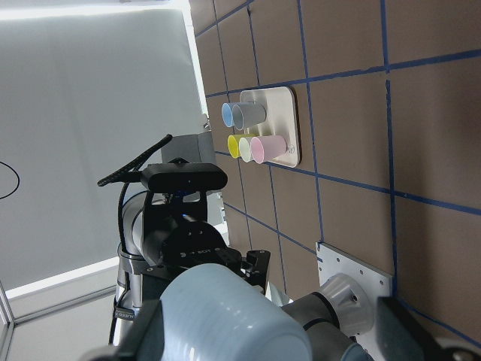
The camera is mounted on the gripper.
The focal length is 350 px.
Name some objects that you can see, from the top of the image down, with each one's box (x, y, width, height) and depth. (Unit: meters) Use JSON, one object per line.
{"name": "beige tray", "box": [240, 86, 61, 82], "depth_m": 0.980}
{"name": "gray cup", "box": [232, 102, 35, 28], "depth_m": 1.031}
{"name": "blue cup", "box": [222, 102, 40, 25], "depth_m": 1.083}
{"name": "yellow cup", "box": [228, 134, 28, 24], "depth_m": 1.137}
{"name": "pink cup", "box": [251, 135, 36, 29], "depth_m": 0.958}

